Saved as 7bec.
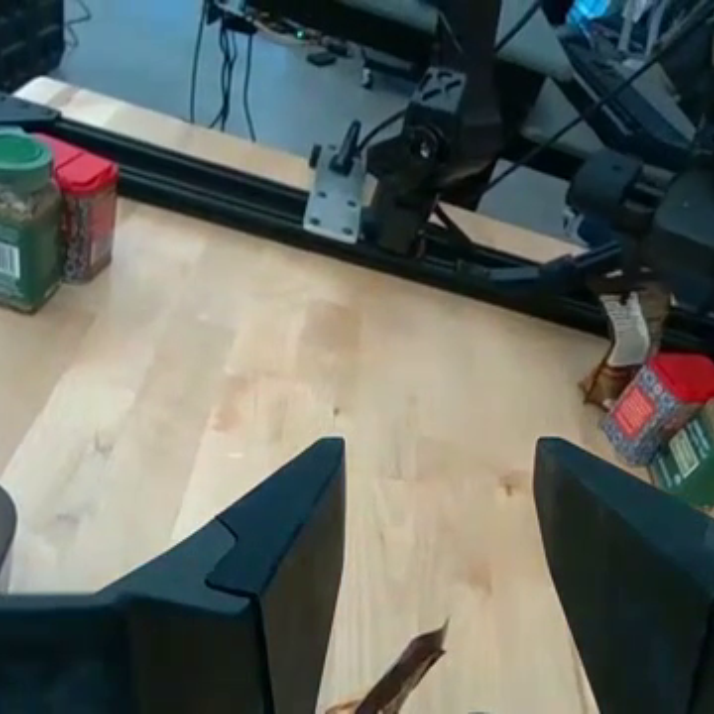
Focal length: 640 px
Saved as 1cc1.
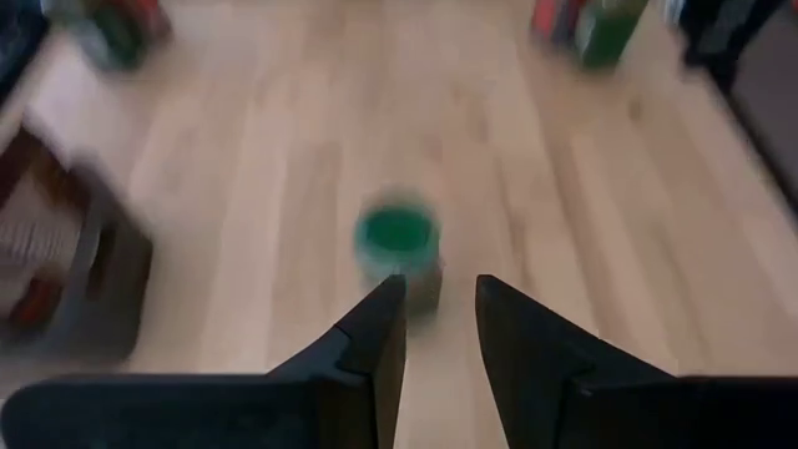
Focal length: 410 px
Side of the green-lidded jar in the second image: right.
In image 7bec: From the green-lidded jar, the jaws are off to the right as seen in the photo.
